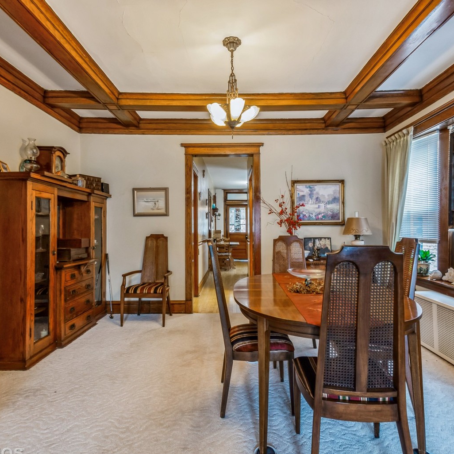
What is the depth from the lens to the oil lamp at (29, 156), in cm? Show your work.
Edges: (29, 137), (30, 171)
Actual size parallel to the image plane ~ 30.8 cm
Apparent size = sqrt((30 - 29)**2 + (171 - 137)**2) = 34 px
Focal length ~ 300 px
Distance from the camera = focal length * actual size / apparent size = 300 * 30.8 / 34 = 271.8 cm
